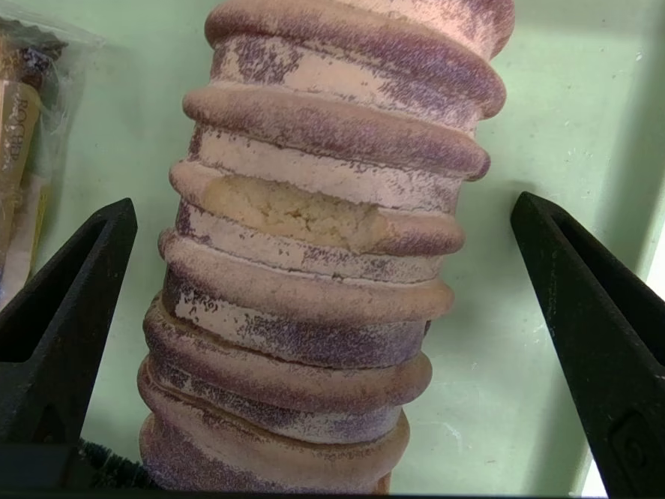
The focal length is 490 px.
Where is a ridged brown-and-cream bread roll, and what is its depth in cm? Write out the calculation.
Location: (321, 262)
Opposite edges: (180, 198), (458, 248)
Span in the image = √((458 − 180)² + (248 − 198)²) = 282 px
Physical span ≈ 6.0 cm
Depth = focal length × physical span / span in the image = 490 × 6.0 / 282 = 10.4 cm
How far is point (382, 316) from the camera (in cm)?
9.6
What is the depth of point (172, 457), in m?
0.12
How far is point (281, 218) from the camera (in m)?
0.10
